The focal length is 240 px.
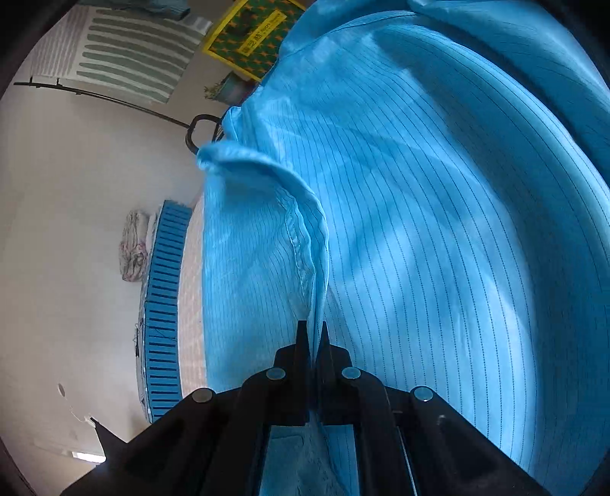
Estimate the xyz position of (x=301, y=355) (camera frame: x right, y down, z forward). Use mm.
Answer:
(-3, 35, 88)

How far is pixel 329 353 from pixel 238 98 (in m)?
0.999

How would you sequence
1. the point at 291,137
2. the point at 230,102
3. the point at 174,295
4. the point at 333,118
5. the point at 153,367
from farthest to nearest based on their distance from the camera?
the point at 174,295 → the point at 153,367 → the point at 230,102 → the point at 291,137 → the point at 333,118

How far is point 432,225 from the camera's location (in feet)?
0.302

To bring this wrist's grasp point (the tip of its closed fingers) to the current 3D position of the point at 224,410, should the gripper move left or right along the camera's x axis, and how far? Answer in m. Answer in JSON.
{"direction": "left", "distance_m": 0.029}

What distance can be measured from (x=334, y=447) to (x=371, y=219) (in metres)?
0.127

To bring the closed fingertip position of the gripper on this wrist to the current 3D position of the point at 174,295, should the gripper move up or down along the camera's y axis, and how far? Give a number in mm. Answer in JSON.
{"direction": "down", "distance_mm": 199}

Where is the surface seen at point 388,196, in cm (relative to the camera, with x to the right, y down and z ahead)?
(4.2, -3.6, 11.2)

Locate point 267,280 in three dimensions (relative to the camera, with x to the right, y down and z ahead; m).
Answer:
(-0.030, 0.011, 0.172)

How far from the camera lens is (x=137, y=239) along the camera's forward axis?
5.656 ft

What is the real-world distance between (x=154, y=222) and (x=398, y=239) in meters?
2.332

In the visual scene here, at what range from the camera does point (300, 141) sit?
0.587 ft

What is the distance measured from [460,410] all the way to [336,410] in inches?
2.04

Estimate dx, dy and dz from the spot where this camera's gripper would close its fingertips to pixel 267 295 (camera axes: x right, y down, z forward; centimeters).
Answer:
(-3.0, -1.5, 3.9)

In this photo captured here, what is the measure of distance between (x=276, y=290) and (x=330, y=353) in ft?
0.259

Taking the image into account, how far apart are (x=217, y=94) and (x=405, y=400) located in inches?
41.30

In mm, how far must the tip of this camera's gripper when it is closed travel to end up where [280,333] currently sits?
30

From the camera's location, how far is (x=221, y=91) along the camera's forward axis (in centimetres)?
69.1

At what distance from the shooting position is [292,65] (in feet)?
0.725

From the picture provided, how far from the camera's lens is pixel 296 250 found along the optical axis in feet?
0.494

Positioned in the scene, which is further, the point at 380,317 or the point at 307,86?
the point at 307,86

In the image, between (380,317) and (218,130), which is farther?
(218,130)

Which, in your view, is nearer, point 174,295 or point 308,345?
point 308,345

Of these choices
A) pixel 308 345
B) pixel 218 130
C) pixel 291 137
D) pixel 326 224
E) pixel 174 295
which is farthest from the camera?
pixel 174 295

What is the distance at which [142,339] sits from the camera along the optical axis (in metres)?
1.338

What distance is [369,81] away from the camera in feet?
0.447

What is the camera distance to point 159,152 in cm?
131.5
